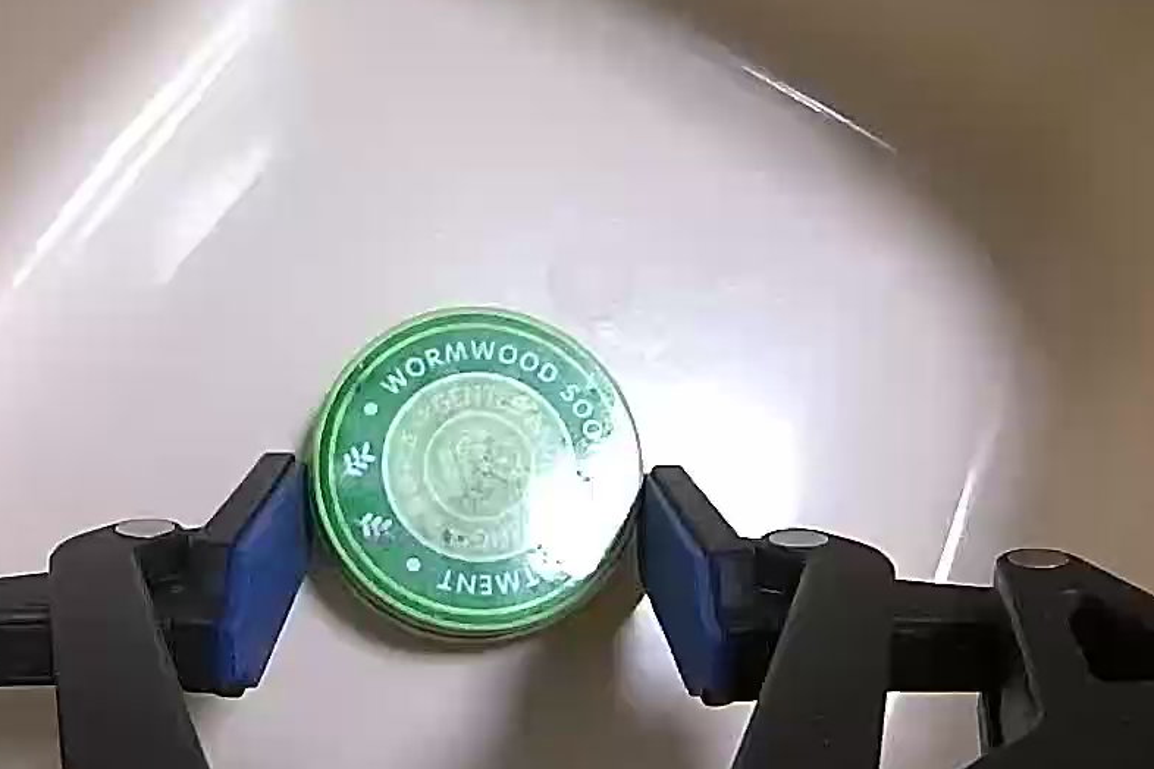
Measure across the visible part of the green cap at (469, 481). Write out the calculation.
True size ≈ 4.9 cm
Edge pixels: (420, 629), (525, 316)
Size in the image = √((525 − 420)² + (629 − 316)²) = 330 px
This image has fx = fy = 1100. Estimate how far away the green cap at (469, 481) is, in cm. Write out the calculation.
Distance from the camera = focal length × true size ÷ size in the image = 1100 × 4.9 ÷ 330 = 16.3 cm
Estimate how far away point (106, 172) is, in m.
0.19
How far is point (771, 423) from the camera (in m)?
0.19
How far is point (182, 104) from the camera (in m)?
0.20
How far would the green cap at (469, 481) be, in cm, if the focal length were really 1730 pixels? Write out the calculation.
Distance from the camera = focal length × true size ÷ size in the image = 1730 × 4.9 ÷ 330 = 25.7 cm
